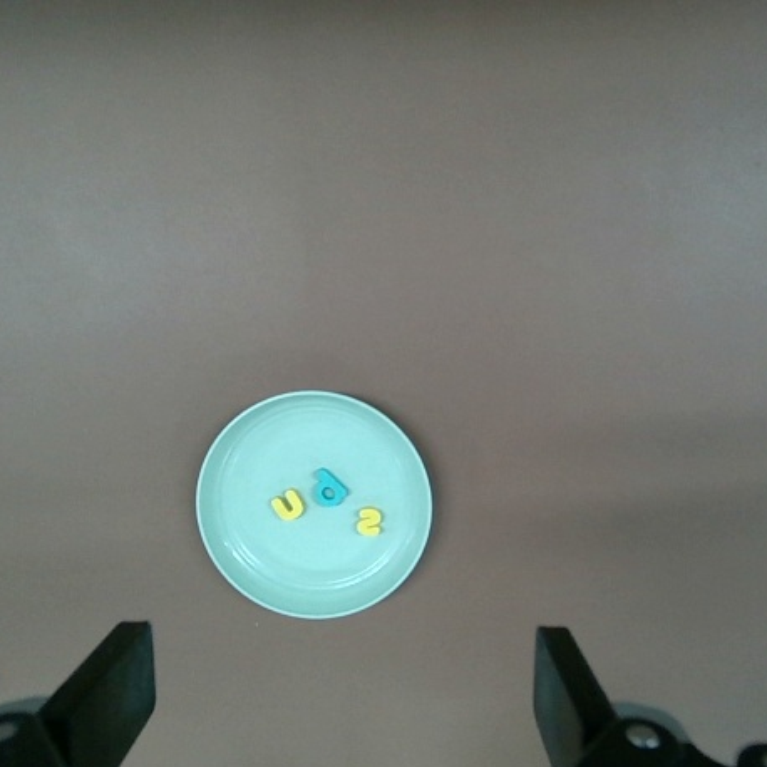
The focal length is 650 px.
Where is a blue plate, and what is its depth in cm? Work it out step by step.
Position in the image: (312, 565)
Edges: (196, 504), (431, 504)
Apparent size = 431 - 196 = 235 px
True size ≈ 19.9 cm
Depth = focal length × true size / apparent size = 650 × 19.9 / 235 = 55.0 cm
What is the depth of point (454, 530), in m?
0.57
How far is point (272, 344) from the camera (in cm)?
55.3
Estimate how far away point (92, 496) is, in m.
0.57
